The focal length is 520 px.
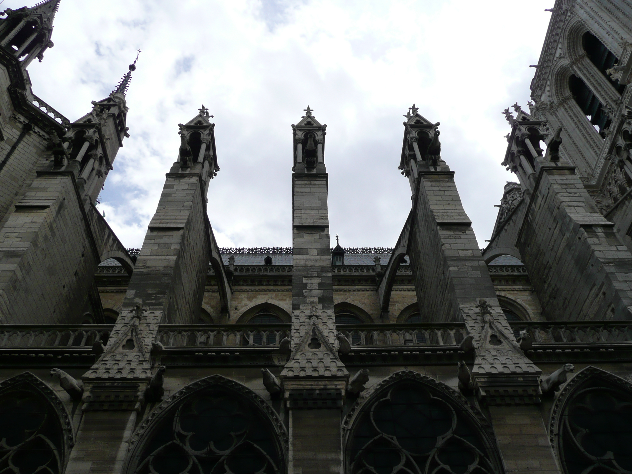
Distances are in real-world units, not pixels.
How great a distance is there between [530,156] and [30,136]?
17148mm

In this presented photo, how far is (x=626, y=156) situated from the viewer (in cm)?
1701

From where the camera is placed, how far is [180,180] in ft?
46.4

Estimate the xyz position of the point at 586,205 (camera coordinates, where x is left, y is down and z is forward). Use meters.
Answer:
(-6.77, -0.80, 13.07)

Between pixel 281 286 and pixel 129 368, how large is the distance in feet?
34.9

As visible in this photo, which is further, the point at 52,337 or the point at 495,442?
the point at 52,337

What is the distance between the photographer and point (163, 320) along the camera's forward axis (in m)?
10.5

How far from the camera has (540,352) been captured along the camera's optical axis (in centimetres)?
988

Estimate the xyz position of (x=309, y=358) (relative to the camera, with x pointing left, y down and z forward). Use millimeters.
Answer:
(111, 2178, 9307)

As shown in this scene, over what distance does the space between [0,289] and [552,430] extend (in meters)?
10.9

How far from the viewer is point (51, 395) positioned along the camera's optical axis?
915 centimetres

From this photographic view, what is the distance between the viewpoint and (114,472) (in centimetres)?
793

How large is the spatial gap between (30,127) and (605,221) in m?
18.7

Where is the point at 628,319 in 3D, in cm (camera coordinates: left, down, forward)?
(-616, 163, 1025)

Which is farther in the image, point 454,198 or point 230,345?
point 454,198

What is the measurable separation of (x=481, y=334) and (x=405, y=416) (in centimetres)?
215

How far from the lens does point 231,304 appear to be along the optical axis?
18.7 metres

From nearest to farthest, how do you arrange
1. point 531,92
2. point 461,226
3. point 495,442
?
point 495,442, point 461,226, point 531,92

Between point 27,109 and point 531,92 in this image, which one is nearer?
point 27,109

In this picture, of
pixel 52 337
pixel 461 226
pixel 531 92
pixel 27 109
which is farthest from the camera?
pixel 531 92

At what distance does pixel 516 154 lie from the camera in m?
16.7

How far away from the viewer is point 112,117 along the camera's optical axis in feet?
63.9

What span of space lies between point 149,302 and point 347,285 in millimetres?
10246
